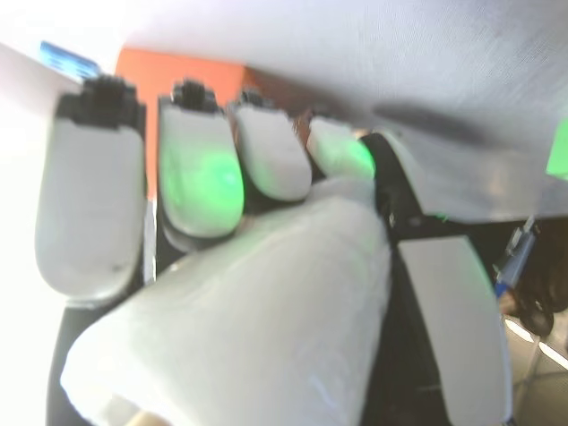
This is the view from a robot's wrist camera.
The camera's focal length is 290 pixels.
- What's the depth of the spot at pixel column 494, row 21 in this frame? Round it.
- 0.10 metres
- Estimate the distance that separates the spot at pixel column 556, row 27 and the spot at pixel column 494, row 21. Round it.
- 0.02 metres
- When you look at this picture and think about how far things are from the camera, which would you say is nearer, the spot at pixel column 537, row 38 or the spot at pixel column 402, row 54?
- The spot at pixel column 537, row 38
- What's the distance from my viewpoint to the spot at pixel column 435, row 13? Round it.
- 0.10 metres
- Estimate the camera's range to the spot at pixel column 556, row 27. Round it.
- 0.09 metres
